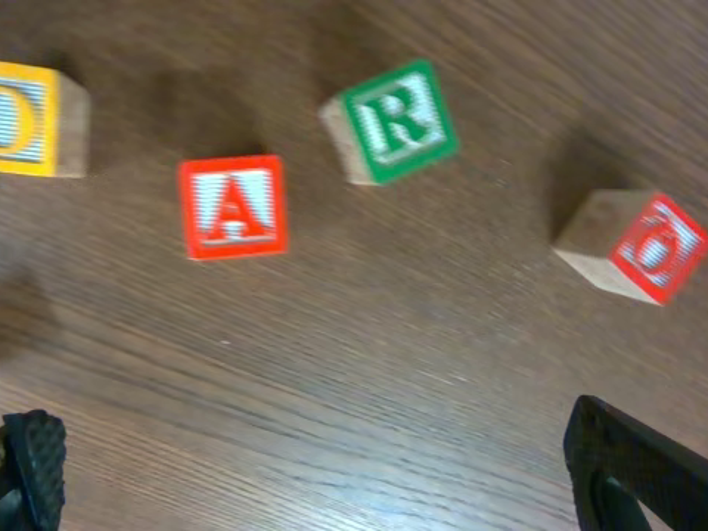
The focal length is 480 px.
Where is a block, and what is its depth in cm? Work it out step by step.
Position in the image: (12, 105)
Edges: (6, 171), (17, 66)
Size in pixels = √((17 − 6)² + (171 − 66)²) = 106 px
True size ≈ 2.9 cm
Depth = focal length × true size / size in pixels = 480 × 2.9 / 106 = 13.1 cm
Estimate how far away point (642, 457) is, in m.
0.071
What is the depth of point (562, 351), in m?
0.204
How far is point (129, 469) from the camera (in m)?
0.186
